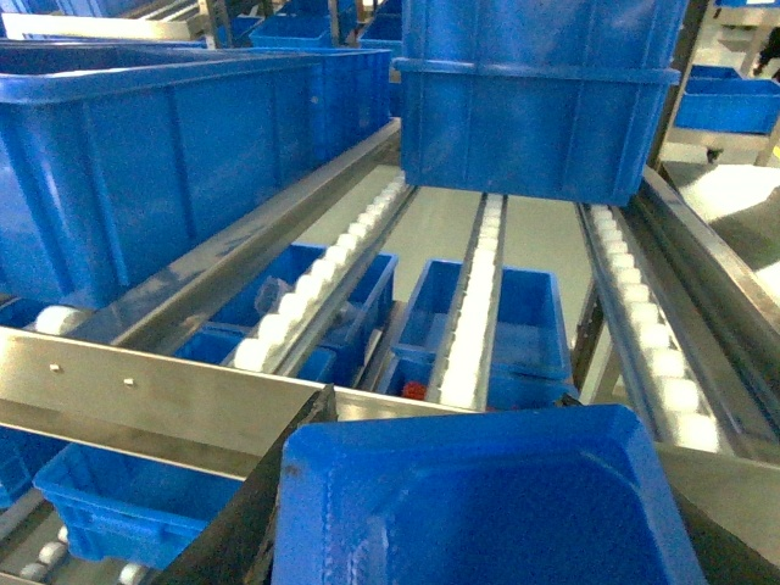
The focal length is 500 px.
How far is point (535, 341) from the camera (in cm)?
123.9
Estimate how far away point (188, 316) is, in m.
0.39
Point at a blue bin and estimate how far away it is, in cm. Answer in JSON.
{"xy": [538, 110], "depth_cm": 62.6}
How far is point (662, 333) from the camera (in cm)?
39.0
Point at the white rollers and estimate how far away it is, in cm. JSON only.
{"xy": [471, 329], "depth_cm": 38.7}
